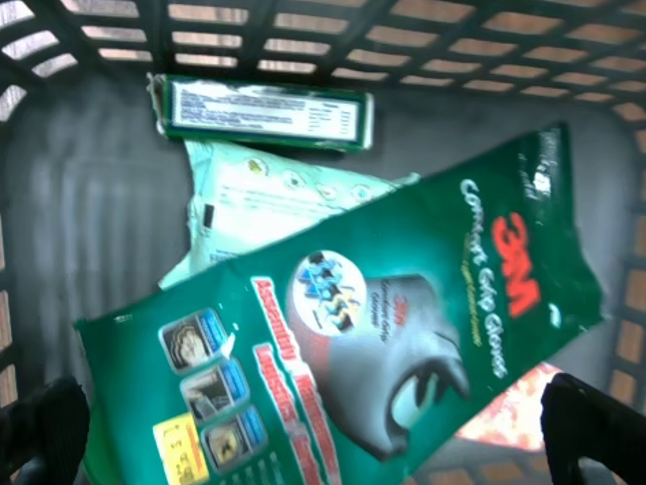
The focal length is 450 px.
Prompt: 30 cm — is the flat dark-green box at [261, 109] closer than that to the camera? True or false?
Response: True.

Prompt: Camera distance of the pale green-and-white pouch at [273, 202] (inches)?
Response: 8.2 in.

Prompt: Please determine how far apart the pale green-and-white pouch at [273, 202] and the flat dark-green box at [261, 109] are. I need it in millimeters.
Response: 42 mm.

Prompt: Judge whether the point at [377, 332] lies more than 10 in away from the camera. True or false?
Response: False.

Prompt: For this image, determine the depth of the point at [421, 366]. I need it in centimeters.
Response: 19.9 cm.

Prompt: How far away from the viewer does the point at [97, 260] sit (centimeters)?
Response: 21.8 cm.

